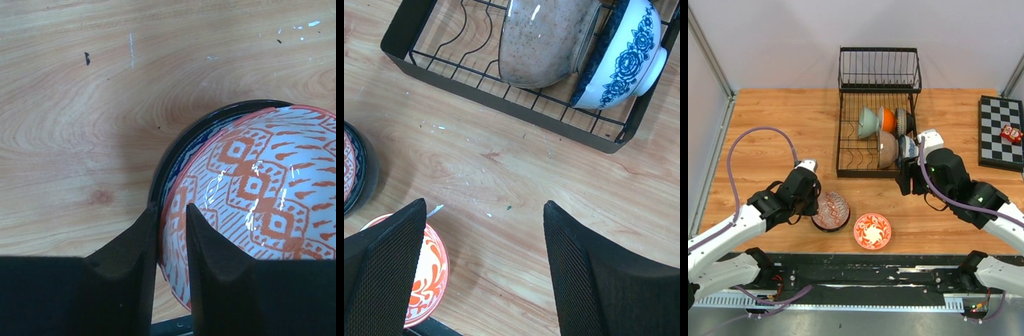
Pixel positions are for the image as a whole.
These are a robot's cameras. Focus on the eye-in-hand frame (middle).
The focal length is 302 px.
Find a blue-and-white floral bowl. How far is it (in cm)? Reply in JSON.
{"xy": [624, 52], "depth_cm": 24.4}
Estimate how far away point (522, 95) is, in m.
0.37
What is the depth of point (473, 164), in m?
0.37
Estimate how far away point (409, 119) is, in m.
0.39
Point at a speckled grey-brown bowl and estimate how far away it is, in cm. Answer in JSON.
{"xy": [541, 39], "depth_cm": 25.1}
